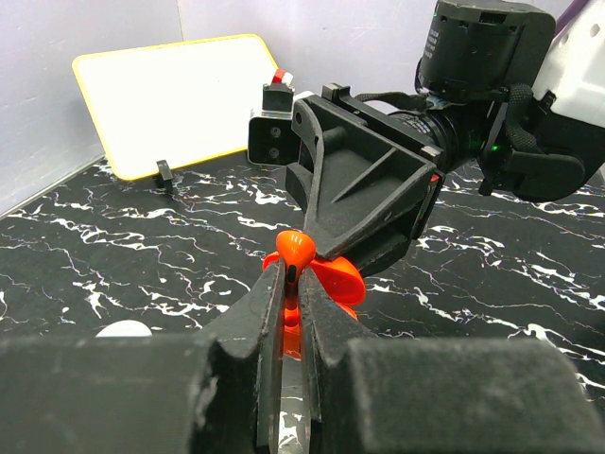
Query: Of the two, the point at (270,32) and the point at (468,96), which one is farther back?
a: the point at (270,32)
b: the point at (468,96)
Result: a
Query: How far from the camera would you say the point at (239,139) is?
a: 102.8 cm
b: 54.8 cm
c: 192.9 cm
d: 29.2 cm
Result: b
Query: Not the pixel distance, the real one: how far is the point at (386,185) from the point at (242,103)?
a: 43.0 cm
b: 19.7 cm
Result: a
